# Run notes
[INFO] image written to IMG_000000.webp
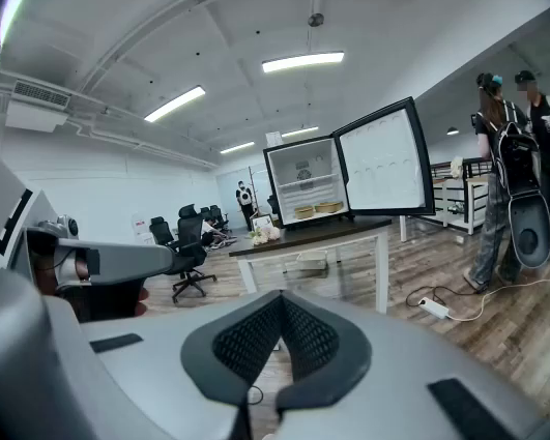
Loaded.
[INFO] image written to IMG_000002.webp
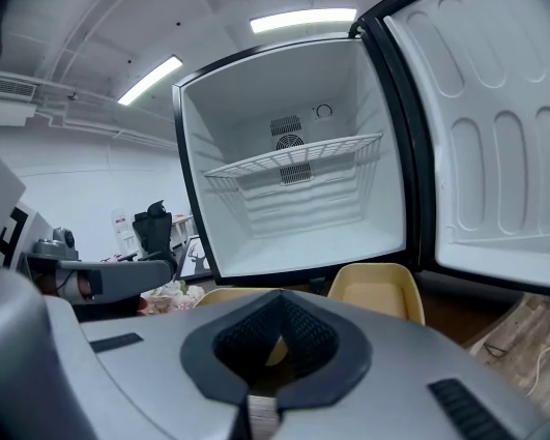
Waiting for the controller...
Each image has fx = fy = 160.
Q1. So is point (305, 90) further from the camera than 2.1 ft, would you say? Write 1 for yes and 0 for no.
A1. 0

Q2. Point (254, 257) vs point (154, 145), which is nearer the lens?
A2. point (254, 257)

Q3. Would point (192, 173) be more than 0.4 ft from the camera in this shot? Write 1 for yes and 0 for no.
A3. 1

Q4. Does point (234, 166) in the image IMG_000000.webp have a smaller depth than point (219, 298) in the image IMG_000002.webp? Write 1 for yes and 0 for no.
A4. 0

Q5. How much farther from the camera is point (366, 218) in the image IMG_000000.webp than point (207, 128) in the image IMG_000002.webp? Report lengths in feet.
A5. 1.4

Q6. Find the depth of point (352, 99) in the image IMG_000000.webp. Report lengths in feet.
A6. 10.7

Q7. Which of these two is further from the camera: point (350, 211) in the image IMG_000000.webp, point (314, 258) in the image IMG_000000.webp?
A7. point (314, 258) in the image IMG_000000.webp

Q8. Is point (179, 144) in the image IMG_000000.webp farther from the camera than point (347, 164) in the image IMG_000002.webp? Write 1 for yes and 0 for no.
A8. 1

